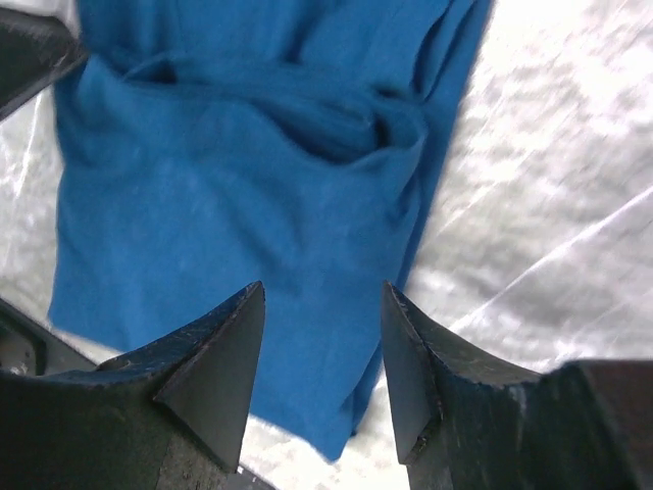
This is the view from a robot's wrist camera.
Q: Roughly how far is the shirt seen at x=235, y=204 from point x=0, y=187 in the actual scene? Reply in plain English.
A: Looks like 24.4 centimetres.
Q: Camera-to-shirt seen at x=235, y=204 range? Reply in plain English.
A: It's 20.2 centimetres away.
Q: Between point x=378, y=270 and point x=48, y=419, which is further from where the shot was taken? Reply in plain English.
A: I'd go with point x=378, y=270.
